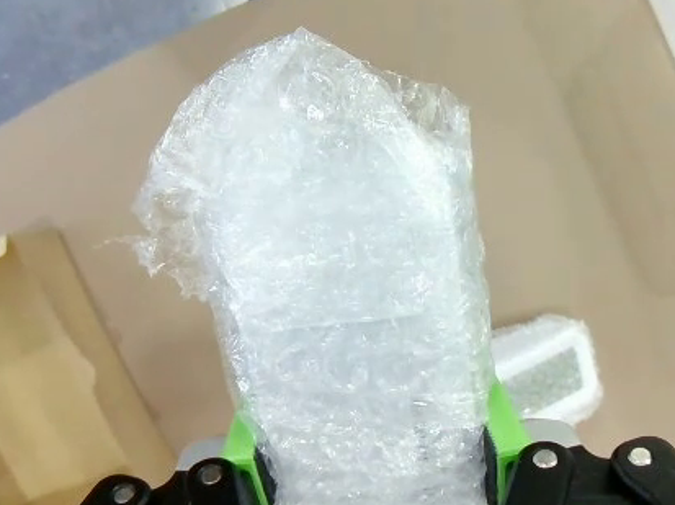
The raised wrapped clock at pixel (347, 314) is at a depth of 11.1 cm.
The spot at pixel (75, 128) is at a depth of 49.3 cm.
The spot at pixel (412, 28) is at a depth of 48.4 cm.
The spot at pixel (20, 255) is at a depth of 41.3 cm.
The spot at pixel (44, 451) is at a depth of 51.8 cm.
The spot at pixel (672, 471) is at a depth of 9.0 cm.
